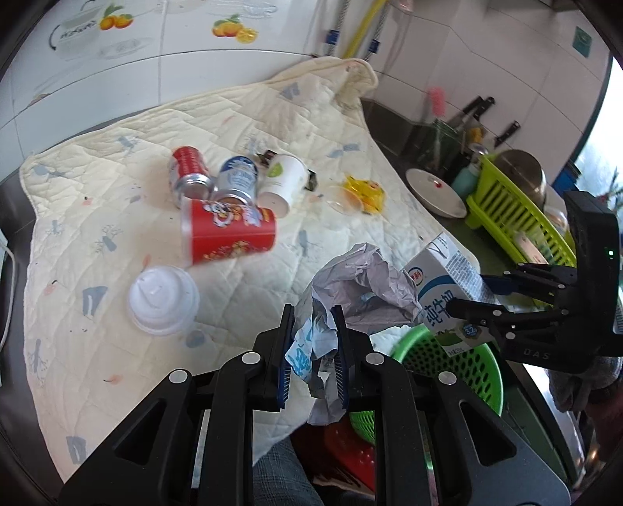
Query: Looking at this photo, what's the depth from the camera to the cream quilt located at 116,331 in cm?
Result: Its depth is about 19.4 cm.
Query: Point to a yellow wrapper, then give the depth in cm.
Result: 364,191, 41.2 cm
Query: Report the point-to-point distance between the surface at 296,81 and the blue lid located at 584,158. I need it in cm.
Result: I can't find the blue lid in this picture.
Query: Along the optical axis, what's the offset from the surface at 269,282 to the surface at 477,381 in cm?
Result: The gap is 5.0 cm.
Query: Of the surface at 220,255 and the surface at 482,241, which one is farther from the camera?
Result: The surface at 482,241 is further away.
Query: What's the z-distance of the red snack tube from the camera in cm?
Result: It's roughly 25.3 cm from the lens.
